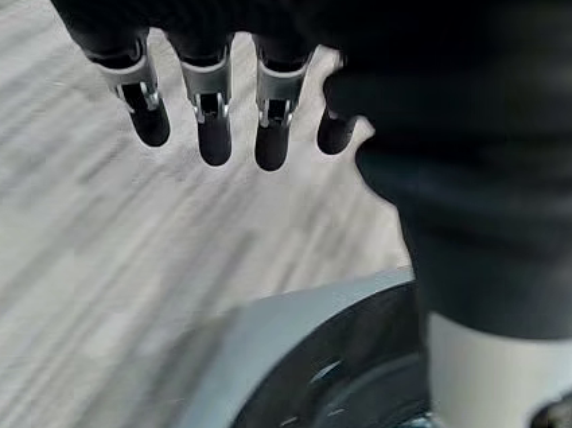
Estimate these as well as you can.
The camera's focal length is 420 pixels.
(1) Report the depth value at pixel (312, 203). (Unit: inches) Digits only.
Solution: 34.7
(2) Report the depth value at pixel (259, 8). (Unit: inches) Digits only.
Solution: 2.7
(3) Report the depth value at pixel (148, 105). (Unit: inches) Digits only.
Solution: 6.0
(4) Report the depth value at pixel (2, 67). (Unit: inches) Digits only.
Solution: 22.1
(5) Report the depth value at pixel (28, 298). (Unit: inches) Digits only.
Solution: 20.3
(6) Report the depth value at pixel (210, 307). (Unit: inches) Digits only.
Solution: 26.7
